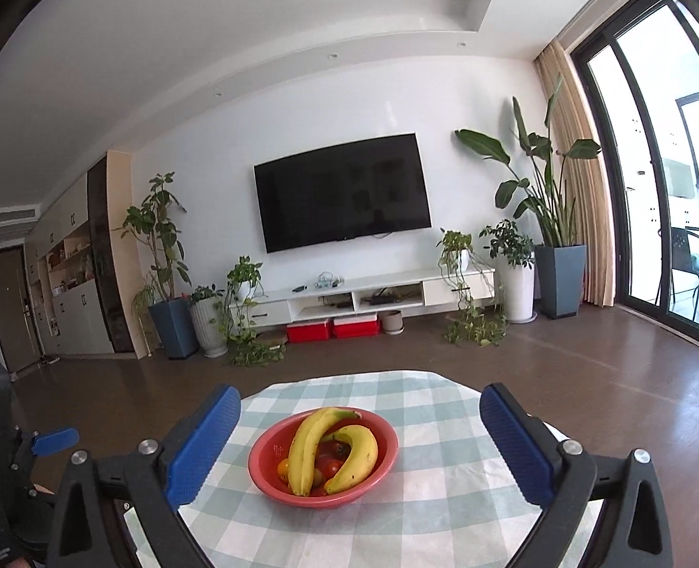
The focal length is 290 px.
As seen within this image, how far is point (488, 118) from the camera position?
6.895 feet

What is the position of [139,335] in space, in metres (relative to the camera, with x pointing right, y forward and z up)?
(-2.324, 2.567, -0.521)

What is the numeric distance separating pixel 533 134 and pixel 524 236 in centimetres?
109.2

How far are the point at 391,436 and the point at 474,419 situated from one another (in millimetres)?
163

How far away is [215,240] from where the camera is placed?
2.542m

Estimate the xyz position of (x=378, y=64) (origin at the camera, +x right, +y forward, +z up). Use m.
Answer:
(0.246, 2.123, 2.029)

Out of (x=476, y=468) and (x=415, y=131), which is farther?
(x=415, y=131)

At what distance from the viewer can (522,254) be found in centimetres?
189.1

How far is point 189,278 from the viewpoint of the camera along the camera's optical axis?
8.531 feet

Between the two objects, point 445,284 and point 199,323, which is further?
point 199,323

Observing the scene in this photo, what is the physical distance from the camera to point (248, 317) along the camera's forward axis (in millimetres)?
2276

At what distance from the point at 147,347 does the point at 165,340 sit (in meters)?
0.565

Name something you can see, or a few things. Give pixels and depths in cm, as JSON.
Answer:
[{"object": "bowl", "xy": [268, 471], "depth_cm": 31.4}, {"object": "wall TV", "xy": [342, 191], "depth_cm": 232.1}, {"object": "bananas", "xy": [306, 447], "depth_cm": 32.2}, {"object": "white low cabinet", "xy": [363, 295], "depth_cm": 240.2}]

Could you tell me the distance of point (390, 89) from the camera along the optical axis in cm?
216.1

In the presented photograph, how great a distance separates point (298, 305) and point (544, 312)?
2.099 metres

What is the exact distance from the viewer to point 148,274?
103.76 inches

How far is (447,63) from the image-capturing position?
80.73 inches

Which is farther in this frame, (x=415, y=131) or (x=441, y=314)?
(x=441, y=314)
